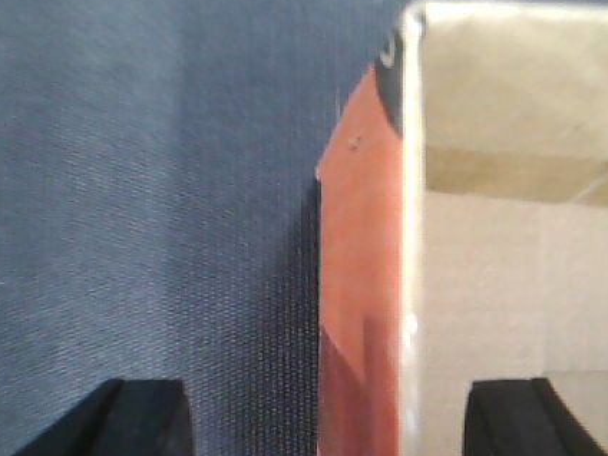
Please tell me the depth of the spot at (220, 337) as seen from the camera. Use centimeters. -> 25.0
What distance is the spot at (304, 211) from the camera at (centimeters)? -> 25.9
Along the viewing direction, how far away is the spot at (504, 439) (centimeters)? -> 9.1
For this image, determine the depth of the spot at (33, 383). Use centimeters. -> 24.7
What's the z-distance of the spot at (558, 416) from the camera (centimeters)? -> 9.5
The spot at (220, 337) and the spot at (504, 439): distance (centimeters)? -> 16.9
